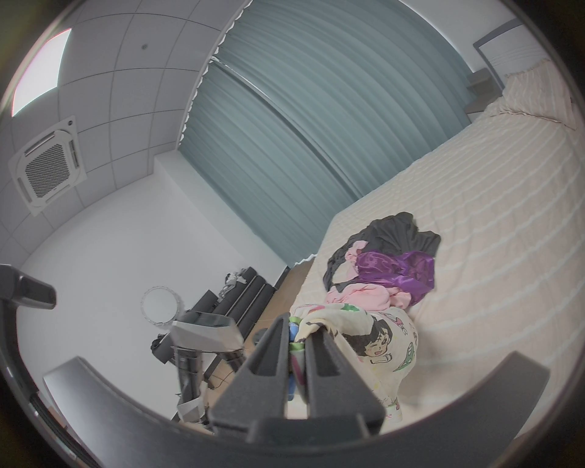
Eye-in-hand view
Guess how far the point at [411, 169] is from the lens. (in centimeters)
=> about 90.4cm
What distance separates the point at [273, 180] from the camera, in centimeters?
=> about 185.7cm
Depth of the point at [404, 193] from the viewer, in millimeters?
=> about 764mm
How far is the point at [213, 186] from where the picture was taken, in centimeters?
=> about 232.2cm
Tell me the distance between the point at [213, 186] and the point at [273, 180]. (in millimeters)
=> about 1157mm
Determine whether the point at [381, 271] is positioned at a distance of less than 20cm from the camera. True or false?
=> false
